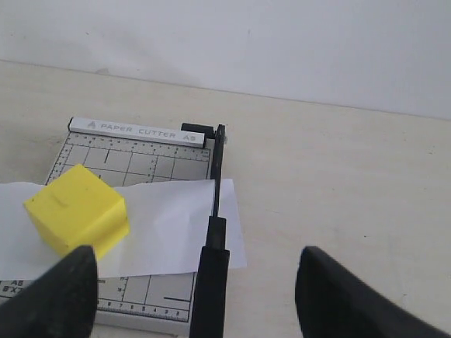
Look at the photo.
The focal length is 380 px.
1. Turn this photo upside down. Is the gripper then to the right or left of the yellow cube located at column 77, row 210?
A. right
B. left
B.
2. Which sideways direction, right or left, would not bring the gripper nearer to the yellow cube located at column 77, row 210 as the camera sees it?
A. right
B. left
A.
